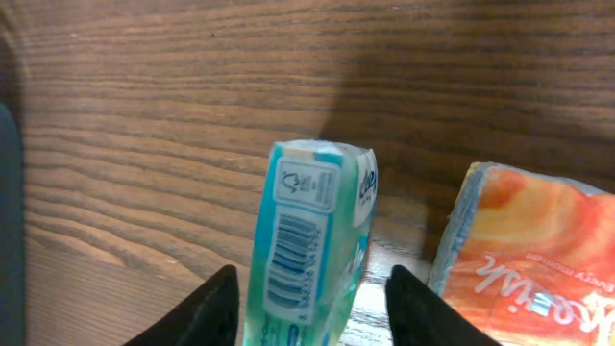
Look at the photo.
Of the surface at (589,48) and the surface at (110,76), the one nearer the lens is the surface at (589,48).
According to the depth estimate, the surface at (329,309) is 0.09 m from the camera.
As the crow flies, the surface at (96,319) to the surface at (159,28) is 0.18 m.
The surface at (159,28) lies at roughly 0.16 m from the camera.
